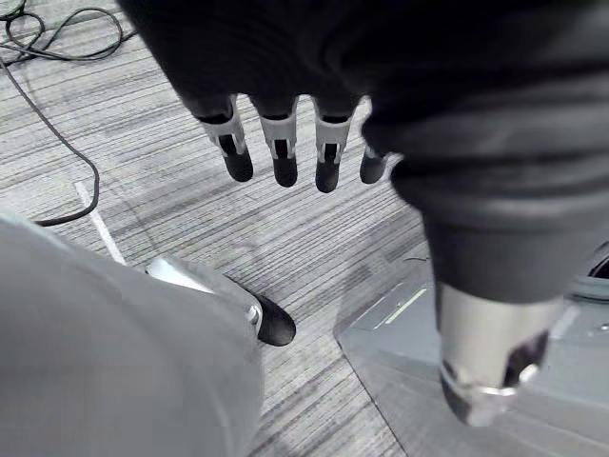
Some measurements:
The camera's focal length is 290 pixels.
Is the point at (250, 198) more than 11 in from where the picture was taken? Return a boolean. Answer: True
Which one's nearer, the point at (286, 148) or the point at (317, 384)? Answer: The point at (286, 148).
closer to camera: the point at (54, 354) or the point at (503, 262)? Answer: The point at (503, 262).
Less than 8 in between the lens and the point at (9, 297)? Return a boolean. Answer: True
